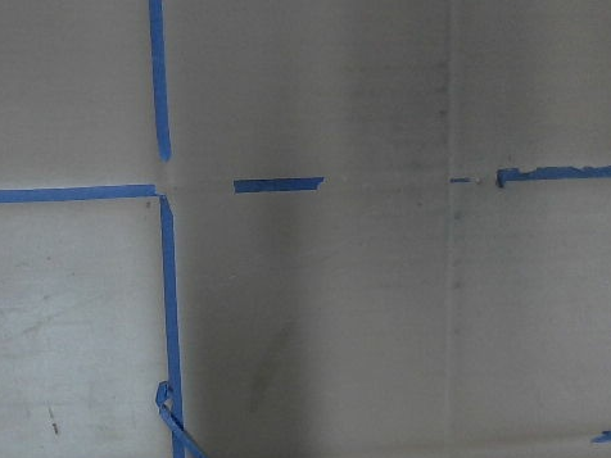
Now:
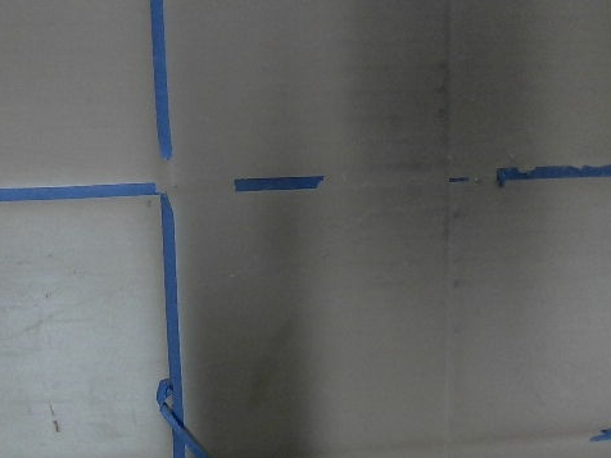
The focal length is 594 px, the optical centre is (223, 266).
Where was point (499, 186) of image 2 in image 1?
[500, 187]
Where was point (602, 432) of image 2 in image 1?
[603, 434]
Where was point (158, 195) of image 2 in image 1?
[157, 197]
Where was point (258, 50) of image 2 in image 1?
[258, 51]
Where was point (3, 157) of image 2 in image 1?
[1, 158]
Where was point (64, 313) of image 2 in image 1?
[63, 315]
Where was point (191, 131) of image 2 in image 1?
[191, 132]
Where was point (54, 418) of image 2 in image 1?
[53, 421]
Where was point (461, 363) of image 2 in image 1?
[462, 365]
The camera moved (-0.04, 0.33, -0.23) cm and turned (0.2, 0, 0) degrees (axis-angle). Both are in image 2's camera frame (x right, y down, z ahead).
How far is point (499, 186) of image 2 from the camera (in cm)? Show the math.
In image 1: (500, 187)
Lens distortion: small
With the camera's turn undone = (500, 187) rotated by (-0.2, 0, 0) degrees = (500, 189)
Parallax in y = 189 - 186 = 3 px, too small to triangulate
Depth: about 50.7 cm
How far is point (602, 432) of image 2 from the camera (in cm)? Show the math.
In image 1: (603, 434)
Lens distortion: small
With the camera's turn undone = (603, 434) rotated by (-0.2, 0, 0) degrees = (603, 436)
Parallax in y = 436 - 432 = 4 px, too small to triangulate
Depth: about 54.4 cm
